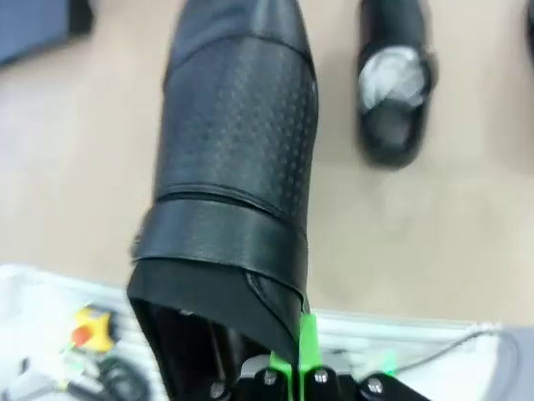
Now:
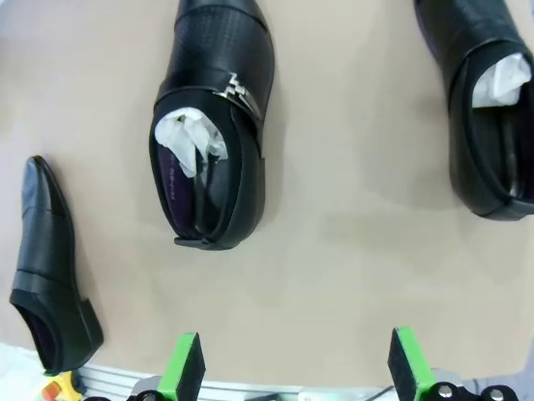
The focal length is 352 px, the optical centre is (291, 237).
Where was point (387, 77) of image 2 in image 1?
[507, 78]
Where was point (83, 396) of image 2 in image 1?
[113, 347]
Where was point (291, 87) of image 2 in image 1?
[444, 67]
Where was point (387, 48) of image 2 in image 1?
[508, 58]
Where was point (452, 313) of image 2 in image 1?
[530, 262]
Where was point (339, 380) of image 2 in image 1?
[436, 315]
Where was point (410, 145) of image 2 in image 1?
[517, 128]
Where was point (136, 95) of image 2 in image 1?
[310, 38]
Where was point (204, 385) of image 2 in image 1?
hidden
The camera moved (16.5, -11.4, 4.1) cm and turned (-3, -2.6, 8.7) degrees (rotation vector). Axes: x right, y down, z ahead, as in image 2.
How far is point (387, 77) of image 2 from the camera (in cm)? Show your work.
Match in image 1: (507, 78)
Lens distortion: too large to triangulate
Estimated depth ≈ 28.3 cm
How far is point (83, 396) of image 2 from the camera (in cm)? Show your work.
Match in image 1: (113, 347)
Lens distortion: too large to triangulate
Estimated depth ≈ 66.2 cm
